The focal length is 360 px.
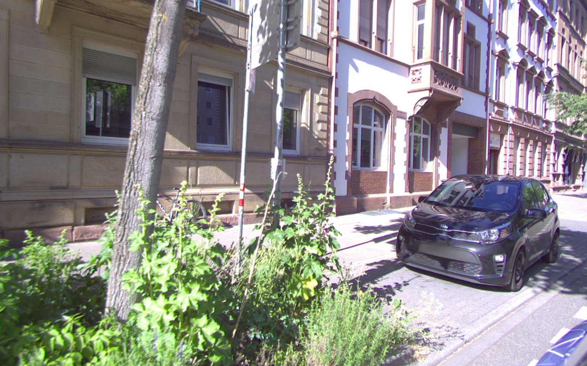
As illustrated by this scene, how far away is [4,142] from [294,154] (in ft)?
21.5

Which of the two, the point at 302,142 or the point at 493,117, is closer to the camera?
the point at 302,142

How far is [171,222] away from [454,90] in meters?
12.1

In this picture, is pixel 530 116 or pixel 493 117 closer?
pixel 493 117

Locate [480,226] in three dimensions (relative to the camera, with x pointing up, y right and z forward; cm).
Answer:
(-55, 245, 500)

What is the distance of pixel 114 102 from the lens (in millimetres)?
9446

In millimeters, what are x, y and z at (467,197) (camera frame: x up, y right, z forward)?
(-251, 3205, 6980)

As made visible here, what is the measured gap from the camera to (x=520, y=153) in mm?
22556

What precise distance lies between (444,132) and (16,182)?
15025 millimetres

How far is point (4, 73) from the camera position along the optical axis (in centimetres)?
534

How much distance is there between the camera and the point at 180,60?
252cm

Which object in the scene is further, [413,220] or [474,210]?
[413,220]

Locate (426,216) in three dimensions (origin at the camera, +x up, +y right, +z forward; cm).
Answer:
(-46, 193, 546)

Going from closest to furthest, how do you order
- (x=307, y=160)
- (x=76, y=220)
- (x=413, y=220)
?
(x=413, y=220) → (x=76, y=220) → (x=307, y=160)

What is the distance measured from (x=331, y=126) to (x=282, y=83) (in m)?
7.24

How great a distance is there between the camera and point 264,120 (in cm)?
900

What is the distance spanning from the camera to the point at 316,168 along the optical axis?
34.1ft

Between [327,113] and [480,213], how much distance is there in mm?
6078

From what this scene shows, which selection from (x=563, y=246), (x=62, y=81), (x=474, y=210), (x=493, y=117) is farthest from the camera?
(x=493, y=117)

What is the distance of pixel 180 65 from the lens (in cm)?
255

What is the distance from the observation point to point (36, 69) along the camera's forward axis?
18.6 feet

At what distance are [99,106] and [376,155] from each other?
30.9ft

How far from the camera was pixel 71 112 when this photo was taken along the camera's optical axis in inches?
437
